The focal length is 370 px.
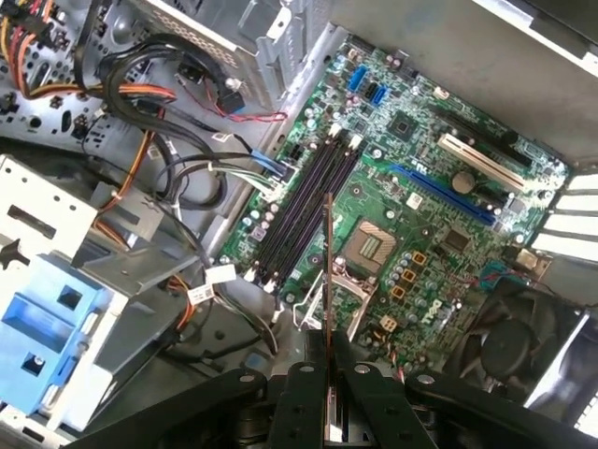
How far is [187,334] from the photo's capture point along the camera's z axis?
1.188ft

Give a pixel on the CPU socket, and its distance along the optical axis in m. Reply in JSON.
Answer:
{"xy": [373, 249], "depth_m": 0.344}

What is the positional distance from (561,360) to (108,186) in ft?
1.10

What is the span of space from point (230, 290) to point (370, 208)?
15.4 cm

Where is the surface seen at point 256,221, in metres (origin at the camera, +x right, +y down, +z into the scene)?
(-0.040, -0.007, 0.340)

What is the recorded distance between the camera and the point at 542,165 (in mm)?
337

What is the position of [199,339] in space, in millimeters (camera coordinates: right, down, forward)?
(-99, 109, 363)

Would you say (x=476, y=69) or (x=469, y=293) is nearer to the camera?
(x=476, y=69)

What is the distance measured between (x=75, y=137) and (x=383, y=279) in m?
0.30

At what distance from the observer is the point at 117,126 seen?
34.8 centimetres

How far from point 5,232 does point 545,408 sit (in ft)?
1.05

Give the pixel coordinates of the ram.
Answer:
[327,271]

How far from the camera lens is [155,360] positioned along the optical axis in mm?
342

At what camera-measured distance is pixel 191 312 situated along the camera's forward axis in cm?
31.7

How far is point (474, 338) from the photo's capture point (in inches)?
11.42

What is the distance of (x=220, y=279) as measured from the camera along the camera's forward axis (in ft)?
1.04

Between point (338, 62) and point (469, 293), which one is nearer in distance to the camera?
point (338, 62)

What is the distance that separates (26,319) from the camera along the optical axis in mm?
202
